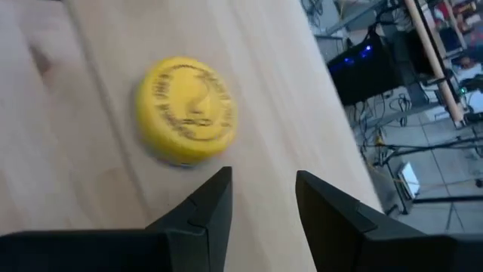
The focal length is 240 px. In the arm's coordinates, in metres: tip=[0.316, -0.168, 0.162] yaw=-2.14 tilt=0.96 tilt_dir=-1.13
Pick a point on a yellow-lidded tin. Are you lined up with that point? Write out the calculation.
Yellow-lidded tin: pixel (186, 109)
Where the gripper would land if lowered vertically: (235, 187)
Offset right in the picture ≈ -0.038 m
Offset up in the picture ≈ 0.026 m
Picture right, in the arm's axes = (cos(yaw), sin(yaw)) = (cos(-2.14), sin(-2.14)) = (-0.539, -0.842)
Picture up, in the arm's axes = (-sin(yaw), cos(yaw)) = (0.842, -0.539)
Move = offset right * picture right + offset up * picture up = -0.038 * (-0.539, -0.842) + 0.026 * (0.842, -0.539) = (0.042, 0.018) m
New position = tip + move = (0.316, -0.168) + (0.042, 0.018) = (0.358, -0.150) m
Length of the move = sqrt(0.042^2 + 0.018^2) = 0.046 m
Lined up (within 0.02 m)? 0.046 >= 0.02, so no
